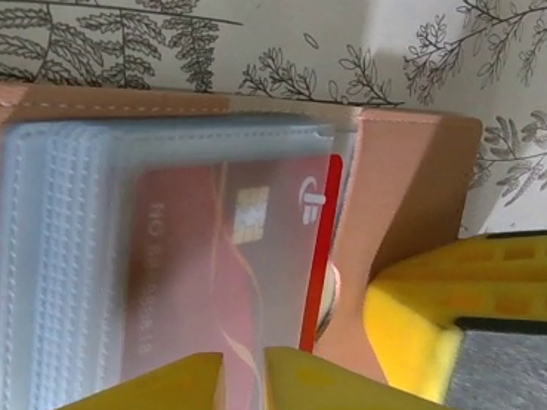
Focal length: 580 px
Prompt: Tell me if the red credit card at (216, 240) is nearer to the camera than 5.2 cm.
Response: No.

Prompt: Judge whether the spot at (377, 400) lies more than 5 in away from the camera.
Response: No.

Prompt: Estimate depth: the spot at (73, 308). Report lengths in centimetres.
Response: 8.4 cm or so.

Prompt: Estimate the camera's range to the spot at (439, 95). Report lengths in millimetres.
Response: It's roughly 174 mm from the lens.

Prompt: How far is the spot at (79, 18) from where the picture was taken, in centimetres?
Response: Roughly 9.4 cm from the viewpoint.

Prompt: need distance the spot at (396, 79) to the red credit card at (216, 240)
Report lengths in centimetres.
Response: 8.5 cm

